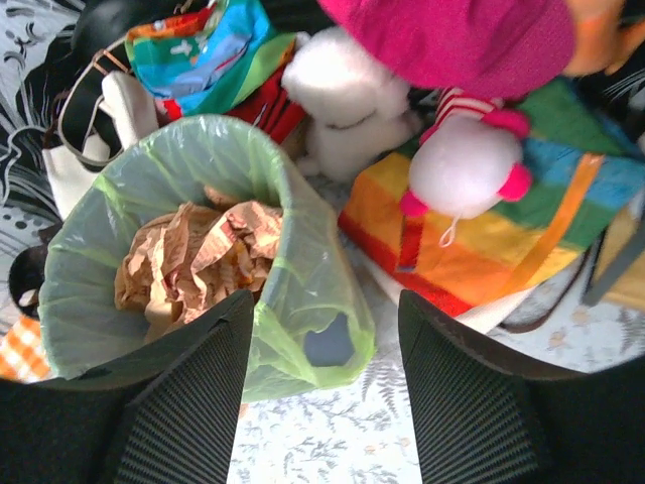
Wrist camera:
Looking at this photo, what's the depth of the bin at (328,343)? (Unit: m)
Depth: 0.350m.
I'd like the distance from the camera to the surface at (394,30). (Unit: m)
Roughly 0.305m.
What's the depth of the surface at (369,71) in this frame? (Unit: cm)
41.9cm from the camera.
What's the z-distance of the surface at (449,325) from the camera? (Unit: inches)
Roughly 4.0in from the viewpoint.
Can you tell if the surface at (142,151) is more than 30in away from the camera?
No.
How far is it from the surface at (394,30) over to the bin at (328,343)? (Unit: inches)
I'd say 10.4in.
